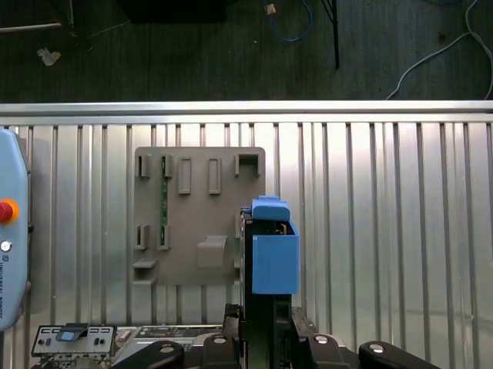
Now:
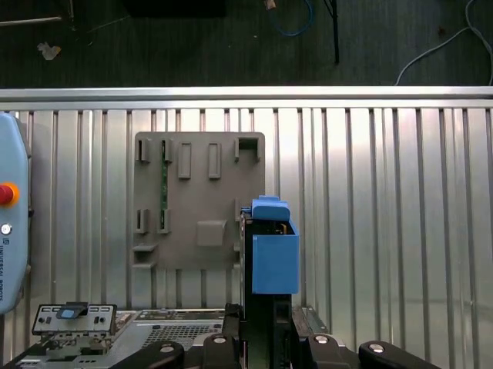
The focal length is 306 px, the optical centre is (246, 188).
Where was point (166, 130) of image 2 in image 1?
[166, 145]
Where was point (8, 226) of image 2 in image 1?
[8, 243]
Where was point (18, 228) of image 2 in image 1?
[17, 245]
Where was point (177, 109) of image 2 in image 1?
[177, 124]
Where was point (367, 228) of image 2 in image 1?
[367, 243]
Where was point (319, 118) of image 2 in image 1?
[319, 132]
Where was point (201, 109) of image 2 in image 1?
[201, 124]
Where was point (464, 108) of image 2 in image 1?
[465, 123]
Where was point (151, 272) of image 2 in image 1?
[151, 289]
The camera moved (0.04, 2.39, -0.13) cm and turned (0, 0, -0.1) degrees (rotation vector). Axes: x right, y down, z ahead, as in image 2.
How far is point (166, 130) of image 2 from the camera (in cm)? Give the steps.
Match in image 1: (166, 145)
Lens distortion: small
Without the rotation = (166, 145) rotated by (0, 0, 0.1) degrees = (166, 145)
Shift in y = 145 - 130 = 15 px
Pixels from centre = 145 - 188 = -43 px
Depth = (focal length * move down - pixels from centre * move ahead) / shift = (306 * 2.39 - (-43) * (-0.13)) / 15 = (731.34 - 5.59) / 15 = 725.75 / 15 = 48.4 cm
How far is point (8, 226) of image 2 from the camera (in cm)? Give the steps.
Match in image 1: (8, 243)
Lens distortion: small
Without the rotation = (8, 243) rotated by (0, 0, 0.1) degrees = (8, 243)
Shift in y = 243 - 226 = 17 px
Pixels from centre = 243 - 188 = 55 px
Depth = (focal length * move down - pixels from centre * move ahead) / shift = (306 * 2.39 - 55 * (-0.13)) / 17 = (731.34 - (-7.15)) / 17 = 738.49 / 17 = 43.4 cm
